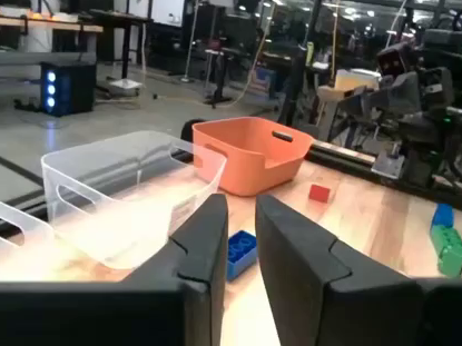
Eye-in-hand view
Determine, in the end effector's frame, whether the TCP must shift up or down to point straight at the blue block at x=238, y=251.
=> down
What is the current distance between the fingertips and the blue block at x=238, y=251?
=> 11.1 in
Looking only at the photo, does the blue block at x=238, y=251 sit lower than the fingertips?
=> yes
